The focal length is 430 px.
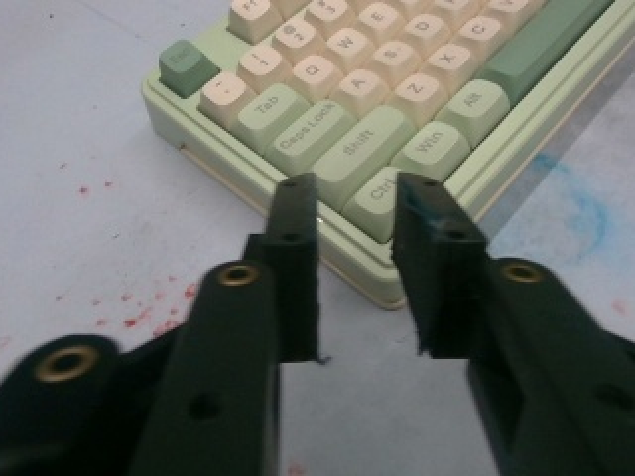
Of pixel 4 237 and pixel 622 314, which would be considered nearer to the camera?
pixel 622 314

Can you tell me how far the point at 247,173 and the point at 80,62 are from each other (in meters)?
0.172

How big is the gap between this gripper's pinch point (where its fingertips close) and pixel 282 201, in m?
0.019

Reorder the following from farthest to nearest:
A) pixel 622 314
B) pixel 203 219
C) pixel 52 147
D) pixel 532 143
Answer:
pixel 52 147
pixel 203 219
pixel 532 143
pixel 622 314

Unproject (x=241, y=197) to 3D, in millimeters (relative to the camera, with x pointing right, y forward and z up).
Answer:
(-31, 177, 17)

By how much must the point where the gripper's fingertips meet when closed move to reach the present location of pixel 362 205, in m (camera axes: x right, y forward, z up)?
(0.005, 0.024, 0.005)

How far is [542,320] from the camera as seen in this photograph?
0.211 feet

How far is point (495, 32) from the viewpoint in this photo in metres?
0.156

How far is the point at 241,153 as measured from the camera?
157 mm

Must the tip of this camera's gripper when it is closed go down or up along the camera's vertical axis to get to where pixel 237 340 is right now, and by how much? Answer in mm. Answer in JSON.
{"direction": "down", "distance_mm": 19}

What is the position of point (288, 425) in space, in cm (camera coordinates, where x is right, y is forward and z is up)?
(-0.9, 13.2, -5.7)

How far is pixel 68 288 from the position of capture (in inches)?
6.86

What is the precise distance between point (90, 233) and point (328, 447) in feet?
0.437

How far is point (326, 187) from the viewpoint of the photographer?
13.8 centimetres

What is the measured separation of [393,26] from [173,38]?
0.463 feet

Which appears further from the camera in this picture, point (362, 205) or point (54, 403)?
point (362, 205)

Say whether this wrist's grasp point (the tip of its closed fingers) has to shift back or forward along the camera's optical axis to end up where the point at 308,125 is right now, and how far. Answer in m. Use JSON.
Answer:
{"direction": "forward", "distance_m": 0.043}

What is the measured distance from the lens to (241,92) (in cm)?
16.1

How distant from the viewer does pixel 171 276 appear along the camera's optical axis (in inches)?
6.59

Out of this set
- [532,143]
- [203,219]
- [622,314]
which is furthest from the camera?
[203,219]

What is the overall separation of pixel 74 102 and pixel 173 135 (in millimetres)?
88

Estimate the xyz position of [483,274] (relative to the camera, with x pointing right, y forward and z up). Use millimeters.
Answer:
(31, 79, -7)

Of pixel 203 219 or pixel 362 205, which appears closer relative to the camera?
pixel 362 205

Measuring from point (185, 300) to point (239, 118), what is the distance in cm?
6.9

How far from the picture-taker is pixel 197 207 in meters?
0.182

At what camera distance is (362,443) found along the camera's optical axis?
0.409ft
